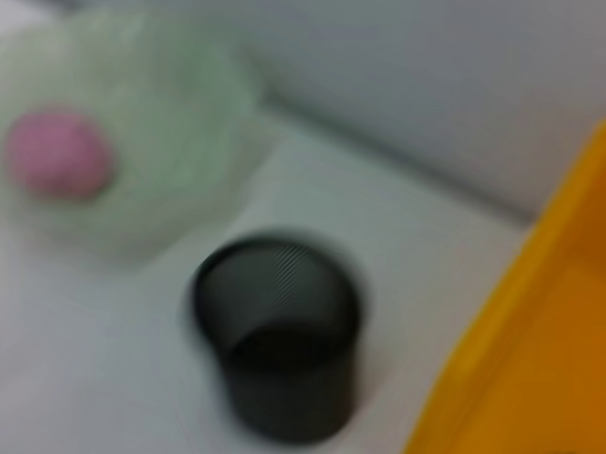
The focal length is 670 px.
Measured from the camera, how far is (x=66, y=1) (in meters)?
0.591

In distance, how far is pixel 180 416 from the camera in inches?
14.73

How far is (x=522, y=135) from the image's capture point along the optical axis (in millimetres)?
421

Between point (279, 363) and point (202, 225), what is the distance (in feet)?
0.394

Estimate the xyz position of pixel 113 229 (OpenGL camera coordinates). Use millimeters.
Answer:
(-126, -2, -451)

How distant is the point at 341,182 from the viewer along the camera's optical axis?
47.3 cm

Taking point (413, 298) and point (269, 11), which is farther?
point (269, 11)

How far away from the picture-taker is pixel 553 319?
0.404m

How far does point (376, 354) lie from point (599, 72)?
7.88 inches

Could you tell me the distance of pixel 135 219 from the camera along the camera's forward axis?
456 millimetres

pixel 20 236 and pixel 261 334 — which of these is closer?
pixel 261 334

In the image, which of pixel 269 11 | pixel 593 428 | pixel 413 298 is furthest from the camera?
pixel 269 11

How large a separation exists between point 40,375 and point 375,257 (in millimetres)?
213

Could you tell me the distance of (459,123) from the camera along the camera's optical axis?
17.39 inches

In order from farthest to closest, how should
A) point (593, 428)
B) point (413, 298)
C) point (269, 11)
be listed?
point (269, 11) > point (413, 298) > point (593, 428)

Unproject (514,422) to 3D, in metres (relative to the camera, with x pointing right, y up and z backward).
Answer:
(0.116, -0.107, -0.365)

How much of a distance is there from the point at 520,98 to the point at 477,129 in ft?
0.128

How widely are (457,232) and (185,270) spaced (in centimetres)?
18.1

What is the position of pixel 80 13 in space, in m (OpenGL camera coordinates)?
(-0.168, 0.161, -0.516)

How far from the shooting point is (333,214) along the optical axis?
456 mm

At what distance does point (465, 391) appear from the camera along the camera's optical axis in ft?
0.992

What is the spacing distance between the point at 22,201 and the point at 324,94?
22.4cm
